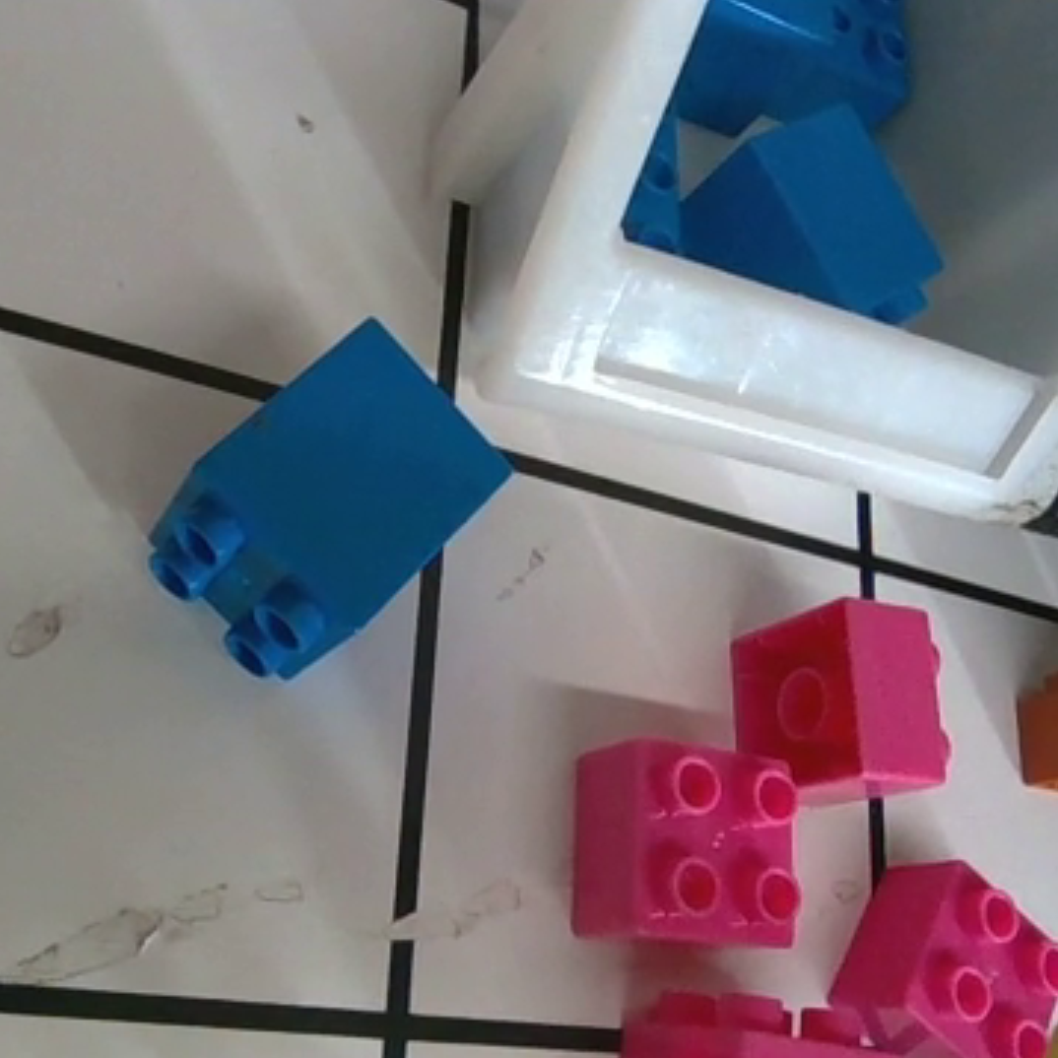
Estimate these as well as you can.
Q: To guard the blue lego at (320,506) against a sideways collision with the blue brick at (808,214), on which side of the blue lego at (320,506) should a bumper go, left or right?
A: Right
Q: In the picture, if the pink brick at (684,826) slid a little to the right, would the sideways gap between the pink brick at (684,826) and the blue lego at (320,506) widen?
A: Yes
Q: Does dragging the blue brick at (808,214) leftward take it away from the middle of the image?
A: No
